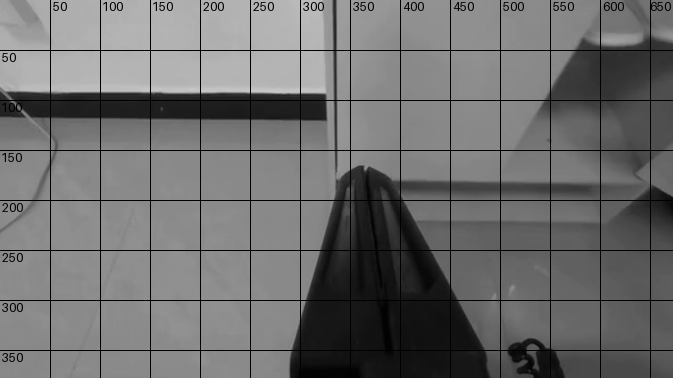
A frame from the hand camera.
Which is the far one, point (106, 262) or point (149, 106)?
Point (149, 106)
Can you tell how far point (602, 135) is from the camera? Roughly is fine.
540 mm
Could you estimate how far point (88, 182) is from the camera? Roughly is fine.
643 mm
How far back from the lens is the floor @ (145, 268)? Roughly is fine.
560 mm
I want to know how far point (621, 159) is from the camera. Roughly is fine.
518 mm
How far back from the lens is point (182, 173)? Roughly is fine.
657 mm
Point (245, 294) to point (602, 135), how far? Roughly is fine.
576 mm
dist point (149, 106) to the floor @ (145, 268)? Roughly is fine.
320 mm
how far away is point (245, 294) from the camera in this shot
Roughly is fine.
542 mm
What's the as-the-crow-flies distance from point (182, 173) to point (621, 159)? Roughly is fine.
693 mm
